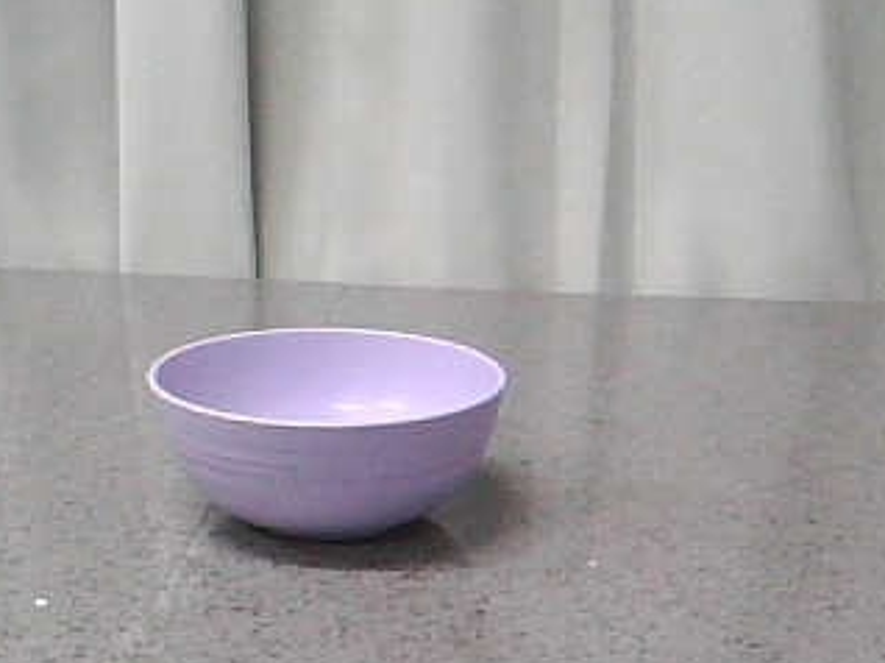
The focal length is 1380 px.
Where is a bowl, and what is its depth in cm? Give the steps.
Pixel: (321, 433)
Opposite edges: (168, 434), (488, 434)
Size in pixels = 488 − 168 = 320 px
True size ≈ 11.3 cm
Distance from the camera = focal length × true size ÷ size in pixels = 1380 × 11.3 ÷ 320 = 48.7 cm
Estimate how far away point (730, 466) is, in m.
0.61
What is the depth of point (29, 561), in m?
0.49
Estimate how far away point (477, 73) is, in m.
0.91
